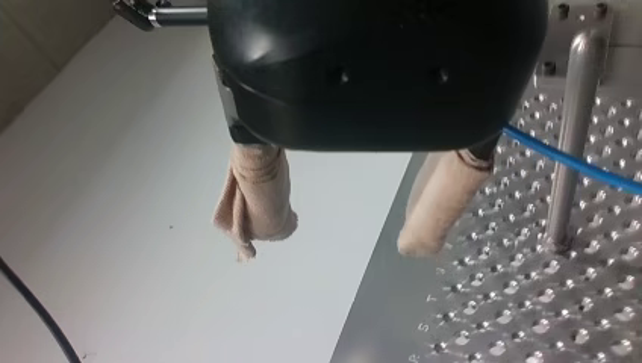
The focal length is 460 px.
**Of the two, the spot at (377,344) and the spot at (607,83), which is closest to the camera?
Options: the spot at (377,344) | the spot at (607,83)**
the spot at (377,344)

**Distance of the spot at (553,273) from the lens?
Options: 28.4 cm | 52.0 cm**
28.4 cm

**How far off is the spot at (620,279) from whoever took this picture?
Options: 16.3 cm | 9.8 cm | 5.9 cm | 27.0 cm**
27.0 cm

**Need to know the nearer one: the spot at (497,224) or the spot at (562,310).
Options: the spot at (497,224) | the spot at (562,310)**
the spot at (562,310)

**Could you estimate how far the spot at (603,147) is from the camera?
Options: 20.0 cm | 12.2 cm | 32.8 cm | 7.4 cm**
32.8 cm

**In three-dimensional space, how far apart are the spot at (377,344) and the spot at (607,83)?
Options: 27.0 cm | 13.5 cm**
27.0 cm

